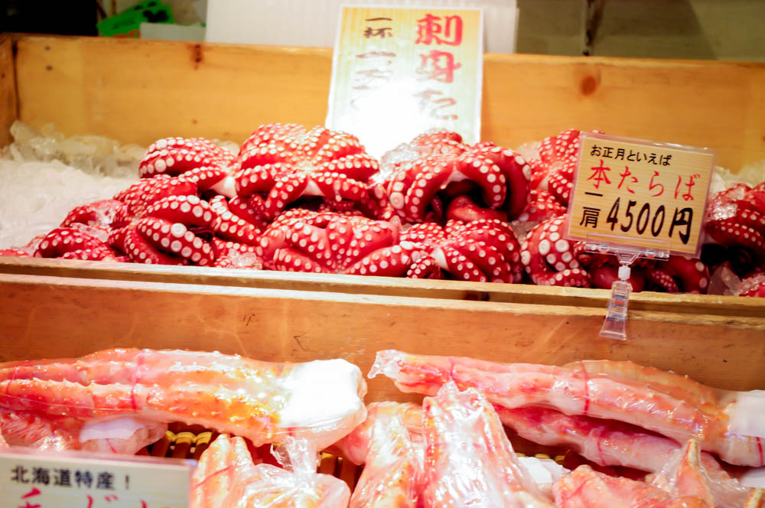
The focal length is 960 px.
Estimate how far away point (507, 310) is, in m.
0.855
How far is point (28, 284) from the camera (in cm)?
86.6
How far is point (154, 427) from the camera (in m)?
0.840
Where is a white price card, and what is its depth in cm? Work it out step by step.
Pixel: (407, 73)
Opposite edges: (329, 98), (482, 50)
Size in pixels = √((482 − 329)² + (98 − 50)²) = 160 px
Actual size ≈ 22.4 cm
Distance from the camera = focal length × actual size / size in pixels = 960 × 22.4 / 160 = 134.4 cm
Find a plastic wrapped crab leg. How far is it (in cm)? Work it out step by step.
Pixel: (590, 437)
Opposite edges: (494, 408), (678, 449)
Size in pixels = √((678 − 494)² + (449 − 408)²) = 189 px
Actual size ≈ 16.6 cm
Distance from the camera = focal length × actual size / size in pixels = 960 × 16.6 / 189 = 84.3 cm
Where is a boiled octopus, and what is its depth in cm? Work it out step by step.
Pixel: (335, 245)
Opposite edges: (260, 239), (419, 252)
Size in pixels = √((419 − 260)² + (252 − 239)²) = 160 px
Actual size ≈ 15.7 cm
Distance from the camera = focal length × actual size / size in pixels = 960 × 15.7 / 160 = 94.2 cm
